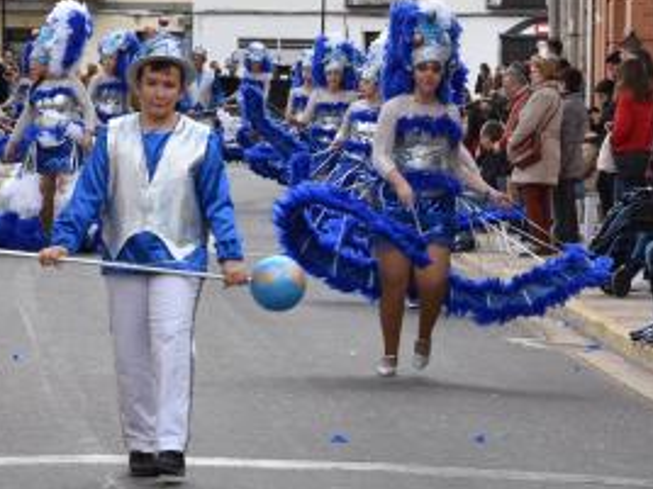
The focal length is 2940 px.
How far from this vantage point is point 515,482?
38.6ft

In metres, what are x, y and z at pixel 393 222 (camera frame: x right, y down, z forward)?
(0.35, -0.12, 15.49)

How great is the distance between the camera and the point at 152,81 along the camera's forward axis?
11.7 metres

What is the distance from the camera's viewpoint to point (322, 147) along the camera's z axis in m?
28.1

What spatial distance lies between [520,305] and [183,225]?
16.6 feet

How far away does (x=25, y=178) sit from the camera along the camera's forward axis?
24.4m

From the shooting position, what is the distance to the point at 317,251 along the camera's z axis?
55.4ft

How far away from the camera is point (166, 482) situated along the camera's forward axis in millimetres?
11329

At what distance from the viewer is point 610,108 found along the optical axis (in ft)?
82.6

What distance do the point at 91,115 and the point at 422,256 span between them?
961 centimetres

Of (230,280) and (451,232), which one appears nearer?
(230,280)

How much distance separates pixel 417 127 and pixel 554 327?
15.3ft

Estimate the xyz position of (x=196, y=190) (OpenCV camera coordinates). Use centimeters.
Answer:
(-52, -21, 1178)

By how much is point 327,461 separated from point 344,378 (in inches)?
135

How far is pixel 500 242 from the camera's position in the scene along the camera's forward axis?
16.8m

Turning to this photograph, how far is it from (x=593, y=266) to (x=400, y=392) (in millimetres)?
1993

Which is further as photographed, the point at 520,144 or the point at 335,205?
the point at 520,144

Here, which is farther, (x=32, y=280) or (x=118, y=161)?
(x=32, y=280)

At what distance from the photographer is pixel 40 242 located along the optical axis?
79.9 feet

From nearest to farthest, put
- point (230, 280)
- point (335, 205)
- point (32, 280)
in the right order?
point (230, 280) → point (335, 205) → point (32, 280)

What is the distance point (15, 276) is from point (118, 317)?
10.3 metres

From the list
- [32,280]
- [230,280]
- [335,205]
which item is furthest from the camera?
[32,280]

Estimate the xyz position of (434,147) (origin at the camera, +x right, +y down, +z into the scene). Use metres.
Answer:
(0.58, -0.52, 15.64)
